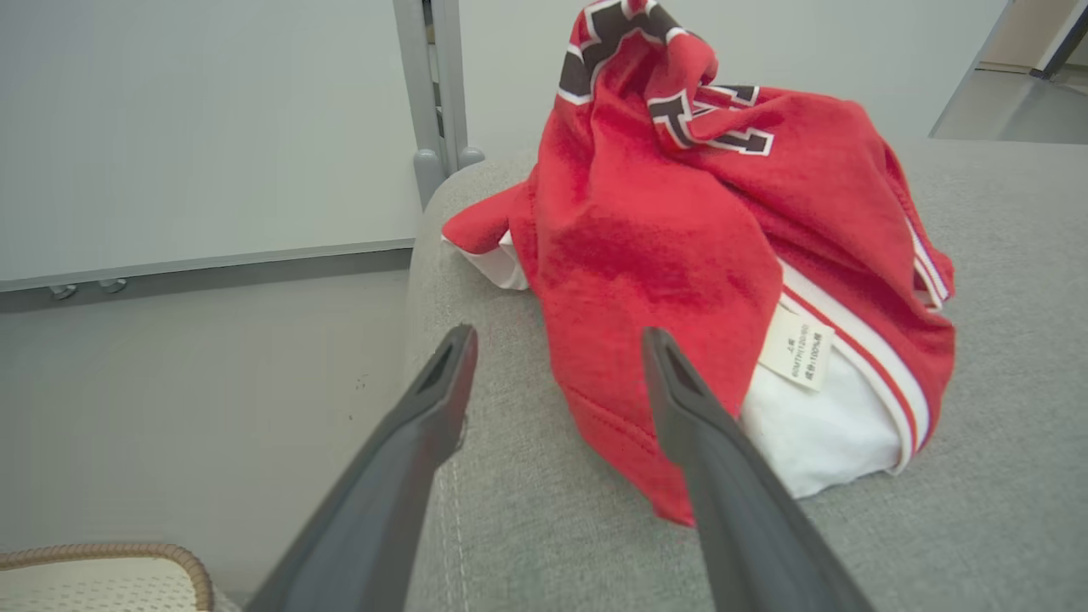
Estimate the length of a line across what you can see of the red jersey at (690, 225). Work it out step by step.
True size ≈ 20.5 cm
Opposite edges: (567, 49), (865, 475)
Apparent size = sqrt((865 - 567)^2 + (475 - 49)^2) = 520 px
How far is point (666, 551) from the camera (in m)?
0.14
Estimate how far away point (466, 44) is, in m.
0.56
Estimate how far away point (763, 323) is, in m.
0.13
